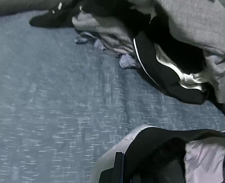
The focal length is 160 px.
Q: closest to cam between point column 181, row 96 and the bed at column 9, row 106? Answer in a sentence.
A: Between point column 181, row 96 and the bed at column 9, row 106, the one closer to the camera is the bed at column 9, row 106.
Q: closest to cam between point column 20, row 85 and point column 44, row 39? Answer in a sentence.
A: Between point column 20, row 85 and point column 44, row 39, the one closer to the camera is point column 20, row 85.
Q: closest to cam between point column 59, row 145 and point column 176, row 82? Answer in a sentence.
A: Between point column 59, row 145 and point column 176, row 82, the one closer to the camera is point column 59, row 145.
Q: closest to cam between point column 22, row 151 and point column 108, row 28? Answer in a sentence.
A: Between point column 22, row 151 and point column 108, row 28, the one closer to the camera is point column 22, row 151.
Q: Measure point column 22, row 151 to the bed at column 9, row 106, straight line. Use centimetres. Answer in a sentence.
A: As the crow flies, point column 22, row 151 to the bed at column 9, row 106 is 8.4 cm.
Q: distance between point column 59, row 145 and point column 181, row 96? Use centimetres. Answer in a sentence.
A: The Euclidean distance from point column 59, row 145 to point column 181, row 96 measures 24.8 cm.
